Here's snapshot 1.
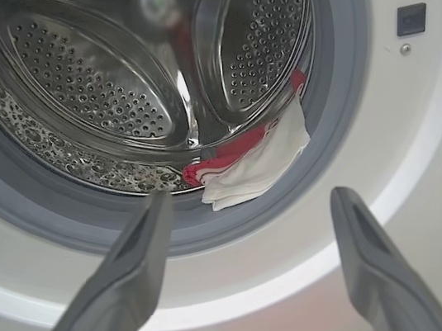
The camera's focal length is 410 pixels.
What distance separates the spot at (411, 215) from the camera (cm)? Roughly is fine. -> 33 cm
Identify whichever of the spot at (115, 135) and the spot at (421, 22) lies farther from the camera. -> The spot at (115, 135)
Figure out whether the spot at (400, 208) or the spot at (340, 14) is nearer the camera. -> The spot at (340, 14)
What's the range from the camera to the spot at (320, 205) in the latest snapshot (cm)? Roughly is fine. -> 34 cm
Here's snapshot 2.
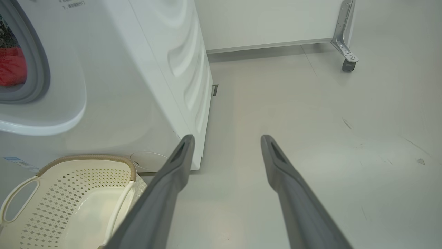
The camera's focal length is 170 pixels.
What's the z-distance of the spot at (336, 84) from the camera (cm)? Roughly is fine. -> 65 cm
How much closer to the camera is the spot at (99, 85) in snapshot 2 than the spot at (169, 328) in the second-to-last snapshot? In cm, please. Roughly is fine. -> 12 cm
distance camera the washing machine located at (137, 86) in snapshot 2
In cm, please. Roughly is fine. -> 26 cm
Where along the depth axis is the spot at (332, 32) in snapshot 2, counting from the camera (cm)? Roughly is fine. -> 75 cm
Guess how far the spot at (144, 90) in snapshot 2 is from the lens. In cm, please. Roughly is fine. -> 26 cm
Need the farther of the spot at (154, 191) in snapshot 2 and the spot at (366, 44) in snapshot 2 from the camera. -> The spot at (366, 44) in snapshot 2
